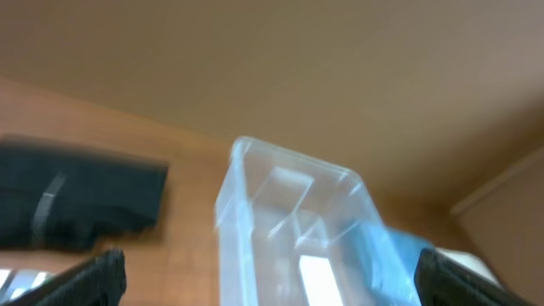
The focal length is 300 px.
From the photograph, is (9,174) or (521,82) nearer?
(9,174)

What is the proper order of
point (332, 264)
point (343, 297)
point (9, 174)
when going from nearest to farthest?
1. point (9, 174)
2. point (343, 297)
3. point (332, 264)

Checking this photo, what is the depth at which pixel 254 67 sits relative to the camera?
0.589 metres

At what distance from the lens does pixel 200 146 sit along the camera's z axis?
2.167 ft

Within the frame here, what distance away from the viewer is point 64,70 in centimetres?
54.3

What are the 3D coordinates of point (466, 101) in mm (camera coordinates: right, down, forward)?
(471, -124, 723)

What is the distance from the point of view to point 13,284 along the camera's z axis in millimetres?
300

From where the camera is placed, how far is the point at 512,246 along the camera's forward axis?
0.848 meters

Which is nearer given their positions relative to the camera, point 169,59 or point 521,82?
point 169,59

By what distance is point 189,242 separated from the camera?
47.4 centimetres

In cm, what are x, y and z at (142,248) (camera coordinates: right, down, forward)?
(-18.7, 13.7, 43.1)

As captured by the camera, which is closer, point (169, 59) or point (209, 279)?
point (209, 279)

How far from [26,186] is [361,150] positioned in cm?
69.2

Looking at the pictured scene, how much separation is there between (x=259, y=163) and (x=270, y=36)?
0.232m

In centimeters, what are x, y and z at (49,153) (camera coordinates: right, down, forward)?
(-32.0, 0.1, 43.0)

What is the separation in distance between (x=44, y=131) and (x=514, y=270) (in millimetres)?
1163

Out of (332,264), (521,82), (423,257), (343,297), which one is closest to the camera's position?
(423,257)

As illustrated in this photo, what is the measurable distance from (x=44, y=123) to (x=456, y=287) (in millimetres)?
626

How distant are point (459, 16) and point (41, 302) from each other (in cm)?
70.8

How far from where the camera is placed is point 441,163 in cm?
87.2

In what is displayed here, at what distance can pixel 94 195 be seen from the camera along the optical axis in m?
0.407

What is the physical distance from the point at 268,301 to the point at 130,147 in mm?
367

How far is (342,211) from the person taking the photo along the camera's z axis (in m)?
0.611
